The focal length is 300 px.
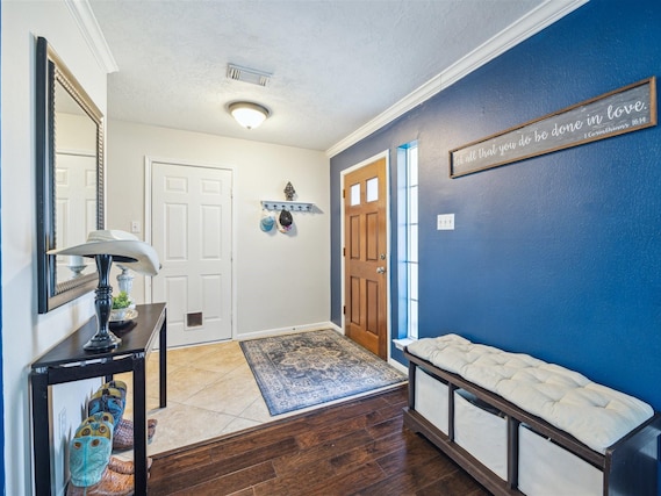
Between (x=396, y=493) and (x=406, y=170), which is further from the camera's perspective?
(x=406, y=170)

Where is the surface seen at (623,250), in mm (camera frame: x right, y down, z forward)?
(1312, 9, 1299)

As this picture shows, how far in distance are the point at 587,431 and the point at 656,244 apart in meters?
0.82

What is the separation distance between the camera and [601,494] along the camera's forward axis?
3.32 ft

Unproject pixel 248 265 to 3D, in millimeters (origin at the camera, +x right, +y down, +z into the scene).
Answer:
(-997, 209, 3640)

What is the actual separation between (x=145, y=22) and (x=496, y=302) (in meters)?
2.65

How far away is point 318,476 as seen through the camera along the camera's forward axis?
1504 mm

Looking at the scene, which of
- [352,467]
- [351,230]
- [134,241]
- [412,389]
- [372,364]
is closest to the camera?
[134,241]

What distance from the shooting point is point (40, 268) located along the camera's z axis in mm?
1159

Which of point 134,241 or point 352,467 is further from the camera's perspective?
point 352,467

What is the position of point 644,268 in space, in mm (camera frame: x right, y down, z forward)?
(1343, 88, 1240)

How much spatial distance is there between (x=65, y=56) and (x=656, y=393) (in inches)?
119

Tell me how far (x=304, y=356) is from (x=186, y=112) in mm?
2637

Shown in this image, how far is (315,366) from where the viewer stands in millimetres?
2772

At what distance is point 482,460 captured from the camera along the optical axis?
1423 millimetres

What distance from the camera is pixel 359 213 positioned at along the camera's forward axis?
11.0 ft

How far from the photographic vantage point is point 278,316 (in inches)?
150

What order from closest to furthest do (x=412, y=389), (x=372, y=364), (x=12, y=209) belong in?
(x=12, y=209) < (x=412, y=389) < (x=372, y=364)

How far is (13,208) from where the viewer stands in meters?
1.01

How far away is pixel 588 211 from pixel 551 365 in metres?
0.79

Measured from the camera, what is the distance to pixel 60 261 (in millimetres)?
1336

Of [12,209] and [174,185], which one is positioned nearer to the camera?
[12,209]

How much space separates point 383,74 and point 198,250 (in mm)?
2598
